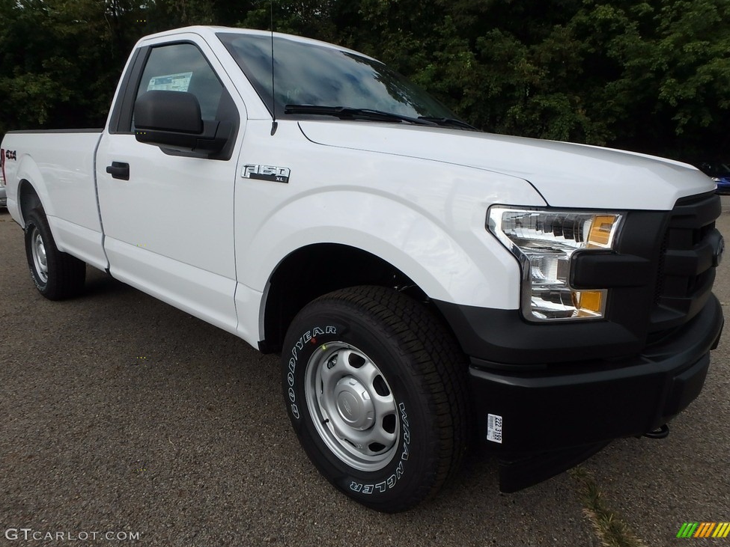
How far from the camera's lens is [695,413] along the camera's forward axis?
9.34 feet

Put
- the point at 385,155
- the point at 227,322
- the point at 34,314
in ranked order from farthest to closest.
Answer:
the point at 34,314 → the point at 227,322 → the point at 385,155

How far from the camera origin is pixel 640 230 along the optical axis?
1632 millimetres

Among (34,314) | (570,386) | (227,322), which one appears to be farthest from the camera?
(34,314)

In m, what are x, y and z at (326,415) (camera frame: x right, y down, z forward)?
(-0.15, 0.57, 2.22)

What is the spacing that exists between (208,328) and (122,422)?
4.46ft

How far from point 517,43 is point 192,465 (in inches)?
769

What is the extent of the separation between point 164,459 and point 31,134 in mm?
3428

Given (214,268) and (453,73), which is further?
(453,73)

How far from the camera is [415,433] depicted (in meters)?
1.80

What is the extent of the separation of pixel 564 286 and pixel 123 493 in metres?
1.82

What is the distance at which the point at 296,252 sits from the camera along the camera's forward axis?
218 centimetres

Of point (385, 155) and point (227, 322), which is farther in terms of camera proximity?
point (227, 322)

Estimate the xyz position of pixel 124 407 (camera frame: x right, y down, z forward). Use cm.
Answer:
(-123, 69, 284)

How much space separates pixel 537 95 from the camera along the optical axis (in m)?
18.8

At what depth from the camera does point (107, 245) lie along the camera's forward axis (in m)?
3.43

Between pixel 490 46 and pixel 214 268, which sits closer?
pixel 214 268

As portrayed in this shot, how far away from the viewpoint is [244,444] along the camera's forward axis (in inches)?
99.6

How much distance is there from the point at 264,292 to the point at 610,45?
21.9 m

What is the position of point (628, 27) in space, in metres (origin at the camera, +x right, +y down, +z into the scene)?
(9.61, -8.98, 19.97)

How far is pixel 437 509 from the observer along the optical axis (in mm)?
2093

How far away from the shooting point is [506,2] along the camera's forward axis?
61.9 feet

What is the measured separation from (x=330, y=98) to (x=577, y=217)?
1.47 metres
